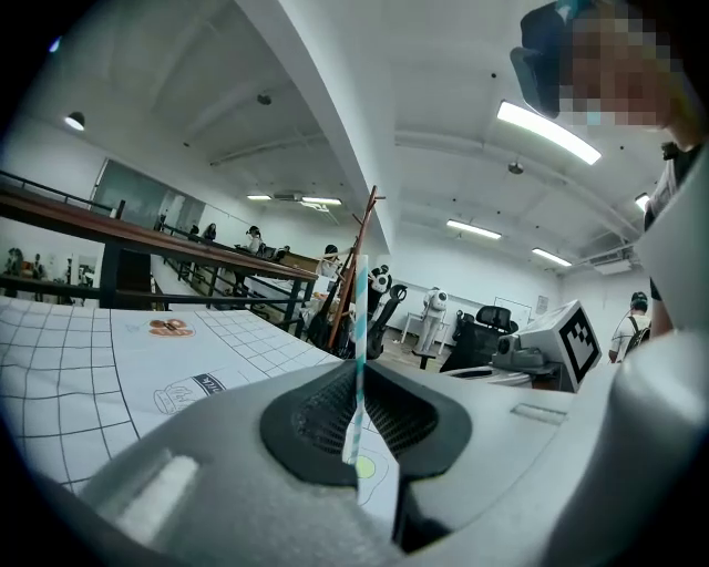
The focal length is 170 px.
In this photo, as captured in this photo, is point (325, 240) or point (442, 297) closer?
point (442, 297)

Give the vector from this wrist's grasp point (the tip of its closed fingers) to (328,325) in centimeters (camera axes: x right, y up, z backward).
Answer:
(-19.1, -23.1, -91.7)

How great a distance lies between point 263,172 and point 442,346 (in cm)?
675.0

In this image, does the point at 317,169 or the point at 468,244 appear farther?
the point at 468,244

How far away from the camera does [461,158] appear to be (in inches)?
85.29

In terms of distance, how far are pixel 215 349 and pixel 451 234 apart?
5186 mm

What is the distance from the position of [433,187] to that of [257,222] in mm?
5934

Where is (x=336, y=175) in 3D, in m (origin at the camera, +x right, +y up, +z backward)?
(-0.507, 2.496, -3.600)

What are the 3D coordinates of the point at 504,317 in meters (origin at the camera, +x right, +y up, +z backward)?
(1.201, -0.305, -1.096)

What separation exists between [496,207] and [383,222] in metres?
2.58

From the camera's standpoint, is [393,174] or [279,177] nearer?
[393,174]

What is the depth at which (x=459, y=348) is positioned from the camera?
1318 mm

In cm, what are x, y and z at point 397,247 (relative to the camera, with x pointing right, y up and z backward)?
(113.5, 93.7, -468.4)

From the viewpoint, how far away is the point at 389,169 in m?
2.43

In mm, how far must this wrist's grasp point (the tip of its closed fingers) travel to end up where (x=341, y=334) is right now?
966

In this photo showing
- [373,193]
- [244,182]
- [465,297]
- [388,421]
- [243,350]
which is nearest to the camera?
[388,421]

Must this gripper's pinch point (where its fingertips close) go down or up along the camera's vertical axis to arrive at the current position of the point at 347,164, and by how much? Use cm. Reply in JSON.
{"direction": "up", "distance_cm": 121.6}

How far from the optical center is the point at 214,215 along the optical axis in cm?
425.1

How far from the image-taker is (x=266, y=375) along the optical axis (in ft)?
1.12

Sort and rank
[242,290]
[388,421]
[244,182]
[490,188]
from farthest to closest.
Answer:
[244,182]
[490,188]
[242,290]
[388,421]

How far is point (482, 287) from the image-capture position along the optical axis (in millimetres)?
3949

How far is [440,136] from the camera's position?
6.177ft

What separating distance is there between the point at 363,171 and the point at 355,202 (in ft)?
10.17

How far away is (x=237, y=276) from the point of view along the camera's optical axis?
6.843 feet

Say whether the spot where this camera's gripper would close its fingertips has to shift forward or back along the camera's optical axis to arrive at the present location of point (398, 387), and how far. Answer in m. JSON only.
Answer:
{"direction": "back", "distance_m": 0.040}

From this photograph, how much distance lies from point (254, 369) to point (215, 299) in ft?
1.69

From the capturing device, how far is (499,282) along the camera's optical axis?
3827 millimetres
